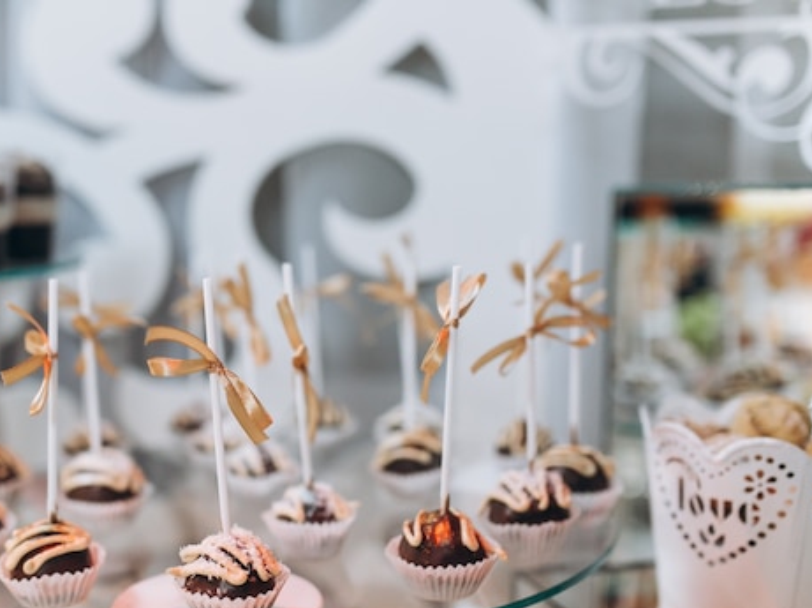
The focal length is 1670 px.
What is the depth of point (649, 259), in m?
1.043
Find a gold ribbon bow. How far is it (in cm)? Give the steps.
Position in the image: (300, 365)
Endpoints: (284, 296), (316, 434)
Span in pixels = sqrt((316 - 284)^2 + (434 - 296)^2) = 142 px
True span: about 7.0 cm
Distance = focal length * true span / span in pixels = 1670 * 7.0 / 142 = 82.3 cm
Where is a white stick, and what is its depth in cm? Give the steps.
Position in the image: (215, 407)
Endpoints: (206, 279), (226, 533)
Span in pixels = sqrt((226 - 206)^2 + (533 - 279)^2) = 255 px
True span: about 11.4 cm
Distance = focal length * true span / span in pixels = 1670 * 11.4 / 255 = 74.7 cm
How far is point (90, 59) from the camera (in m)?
1.098
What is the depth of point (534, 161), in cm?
108.5
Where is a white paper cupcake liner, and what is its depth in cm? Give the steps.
Position in the image: (441, 575)
Endpoints: (386, 557), (485, 580)
Span in pixels = sqrt((485 - 386)^2 + (580 - 557)^2) = 102 px
True span: about 4.7 cm
Distance = focal length * true span / span in pixels = 1670 * 4.7 / 102 = 77.0 cm
